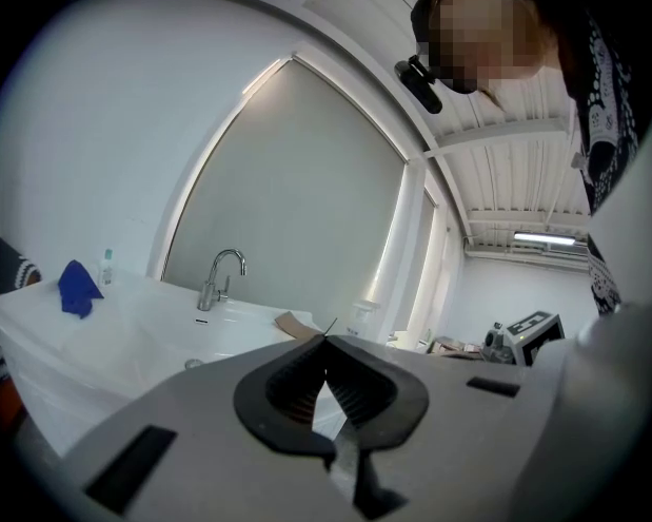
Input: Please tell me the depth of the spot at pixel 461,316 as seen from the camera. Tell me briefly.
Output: 8.9 feet, roughly.
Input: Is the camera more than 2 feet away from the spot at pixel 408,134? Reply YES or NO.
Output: YES
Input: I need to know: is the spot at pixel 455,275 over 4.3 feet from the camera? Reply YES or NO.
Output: YES
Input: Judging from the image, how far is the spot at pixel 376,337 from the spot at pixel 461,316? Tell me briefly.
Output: About 9.4 feet.
